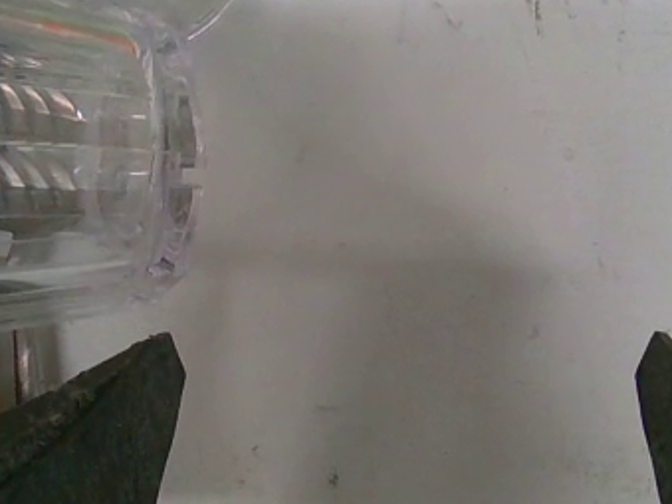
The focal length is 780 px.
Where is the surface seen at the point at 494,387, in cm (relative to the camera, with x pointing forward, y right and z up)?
(18.0, 3.7, -3.2)

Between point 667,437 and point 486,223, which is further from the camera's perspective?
point 486,223

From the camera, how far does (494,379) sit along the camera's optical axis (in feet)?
0.59

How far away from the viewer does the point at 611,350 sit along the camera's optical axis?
0.585 ft

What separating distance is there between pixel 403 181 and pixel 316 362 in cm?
5.1

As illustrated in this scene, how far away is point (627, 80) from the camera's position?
7.76 inches

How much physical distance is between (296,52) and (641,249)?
10.4 centimetres

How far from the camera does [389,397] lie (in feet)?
0.60

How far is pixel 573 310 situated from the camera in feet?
0.60

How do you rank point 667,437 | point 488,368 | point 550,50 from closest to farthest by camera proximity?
point 667,437, point 488,368, point 550,50

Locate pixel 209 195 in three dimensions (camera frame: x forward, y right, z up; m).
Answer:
(0.204, -0.033, 0.015)

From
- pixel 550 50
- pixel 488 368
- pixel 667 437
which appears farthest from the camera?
pixel 550 50

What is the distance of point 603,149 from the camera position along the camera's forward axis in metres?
0.19

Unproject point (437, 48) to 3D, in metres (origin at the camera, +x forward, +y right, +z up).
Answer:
(0.207, 0.027, 0.054)

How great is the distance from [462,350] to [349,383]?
0.092 ft

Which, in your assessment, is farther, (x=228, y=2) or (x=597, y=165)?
(x=228, y=2)

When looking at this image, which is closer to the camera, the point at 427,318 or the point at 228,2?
the point at 427,318

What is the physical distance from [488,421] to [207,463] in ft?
0.22

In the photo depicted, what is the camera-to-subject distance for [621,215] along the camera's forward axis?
0.19 metres

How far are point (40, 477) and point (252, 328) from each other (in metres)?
0.10

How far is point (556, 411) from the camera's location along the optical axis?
176 mm

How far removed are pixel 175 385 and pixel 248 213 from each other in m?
0.07

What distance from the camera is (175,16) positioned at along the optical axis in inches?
8.46
